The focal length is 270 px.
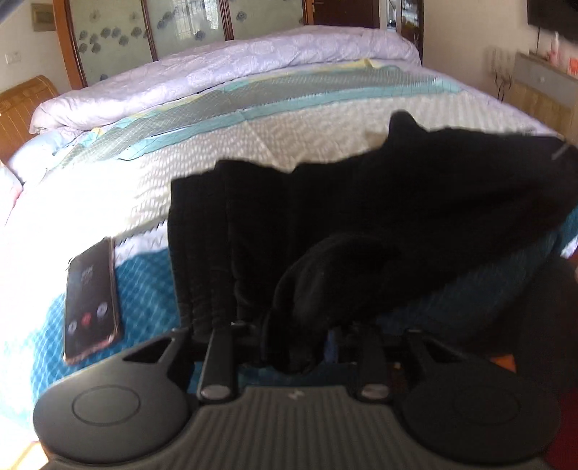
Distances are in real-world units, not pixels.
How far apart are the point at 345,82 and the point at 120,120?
2.353ft

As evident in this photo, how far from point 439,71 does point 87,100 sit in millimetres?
2299

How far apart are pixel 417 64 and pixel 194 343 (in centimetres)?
147.5

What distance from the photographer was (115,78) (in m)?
1.004

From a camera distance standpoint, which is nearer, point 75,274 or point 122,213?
point 75,274

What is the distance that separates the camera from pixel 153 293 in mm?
216

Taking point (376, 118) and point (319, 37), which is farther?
point (319, 37)

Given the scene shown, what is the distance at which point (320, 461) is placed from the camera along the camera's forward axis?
0.038 m

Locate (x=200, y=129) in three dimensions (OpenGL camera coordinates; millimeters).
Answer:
(-201, 250, -501)

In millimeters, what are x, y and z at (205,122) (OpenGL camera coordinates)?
(-201, 281, -528)

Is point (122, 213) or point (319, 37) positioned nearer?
point (122, 213)

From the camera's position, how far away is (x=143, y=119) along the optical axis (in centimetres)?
61.8

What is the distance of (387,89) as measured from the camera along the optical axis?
1.991ft

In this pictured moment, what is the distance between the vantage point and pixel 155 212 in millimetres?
309

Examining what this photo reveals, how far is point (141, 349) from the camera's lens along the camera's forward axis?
7.4 cm

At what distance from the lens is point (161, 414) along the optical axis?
4.7 cm

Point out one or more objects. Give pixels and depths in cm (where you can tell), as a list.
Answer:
- black pants (397, 203)
- phone (90, 304): 20.5 cm
- bed (289, 119): 47.9 cm
- rolled quilt (217, 72): 84.6 cm

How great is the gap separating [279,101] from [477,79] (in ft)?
5.581
